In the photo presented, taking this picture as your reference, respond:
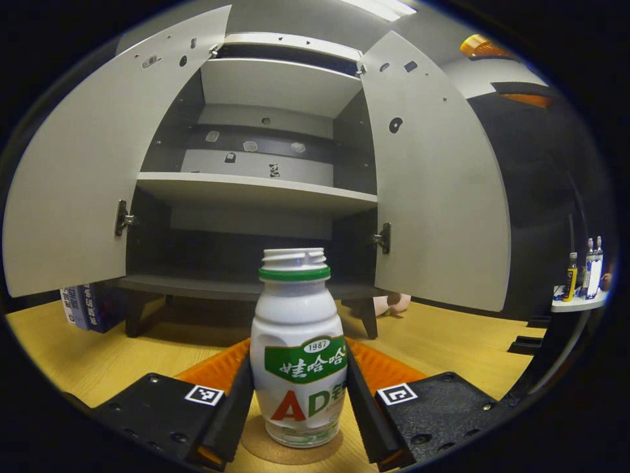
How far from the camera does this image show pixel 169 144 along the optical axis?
0.363m

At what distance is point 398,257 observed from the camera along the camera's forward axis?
0.357m

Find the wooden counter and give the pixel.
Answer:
(79, 359)

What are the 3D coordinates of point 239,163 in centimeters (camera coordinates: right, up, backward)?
(-22.6, 25.4, -57.7)

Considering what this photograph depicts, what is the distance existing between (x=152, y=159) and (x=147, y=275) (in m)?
0.254

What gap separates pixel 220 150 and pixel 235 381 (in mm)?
668

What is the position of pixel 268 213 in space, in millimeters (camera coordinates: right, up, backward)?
(-125, 72, -556)

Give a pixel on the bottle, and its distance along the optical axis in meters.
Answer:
[298,355], 0.084 meters

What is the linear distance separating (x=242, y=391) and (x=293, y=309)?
6.2cm

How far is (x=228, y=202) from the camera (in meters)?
0.439

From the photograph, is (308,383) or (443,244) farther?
(443,244)

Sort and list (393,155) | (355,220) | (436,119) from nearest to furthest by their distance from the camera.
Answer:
(436,119) < (393,155) < (355,220)

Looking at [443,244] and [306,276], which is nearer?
[306,276]

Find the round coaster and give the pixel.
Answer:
(292, 451)

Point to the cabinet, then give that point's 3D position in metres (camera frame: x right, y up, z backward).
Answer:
(256, 190), at (-0.100, 0.090, -0.346)

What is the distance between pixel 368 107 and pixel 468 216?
15.43 inches

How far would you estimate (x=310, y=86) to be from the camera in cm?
50.3

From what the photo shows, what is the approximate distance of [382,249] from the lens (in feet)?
1.263

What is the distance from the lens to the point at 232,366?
0.297 ft

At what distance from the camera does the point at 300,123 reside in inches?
25.58

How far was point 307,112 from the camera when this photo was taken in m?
0.647
